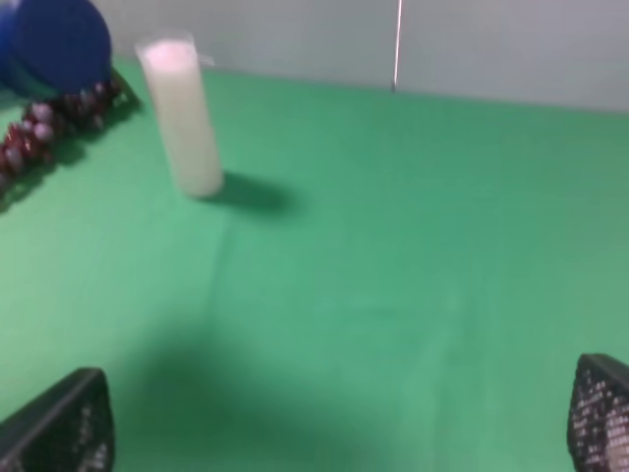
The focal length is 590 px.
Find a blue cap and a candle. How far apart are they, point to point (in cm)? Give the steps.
Blue cap: at (54, 44), depth ≈ 28.3 cm
Candle: at (182, 117), depth ≈ 54.7 cm
Gap across the image ≈ 2.0 cm
Depth gap = 54.7 - 28.3 = 26.4 cm
Distance = sqrt(gap across the image^2 + depth gap^2) = sqrt(2.0^2 + 26.4^2) = 26.5 cm
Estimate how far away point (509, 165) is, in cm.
62.8
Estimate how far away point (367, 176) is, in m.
0.63
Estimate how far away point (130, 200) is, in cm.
61.4
